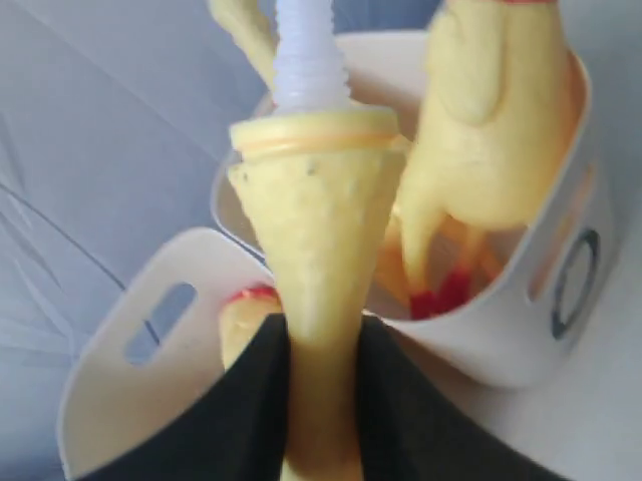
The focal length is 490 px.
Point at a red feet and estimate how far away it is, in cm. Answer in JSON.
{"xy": [422, 303], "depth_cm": 32.4}
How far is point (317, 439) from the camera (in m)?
0.10
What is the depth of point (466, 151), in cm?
24.2
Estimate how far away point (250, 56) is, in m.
0.39
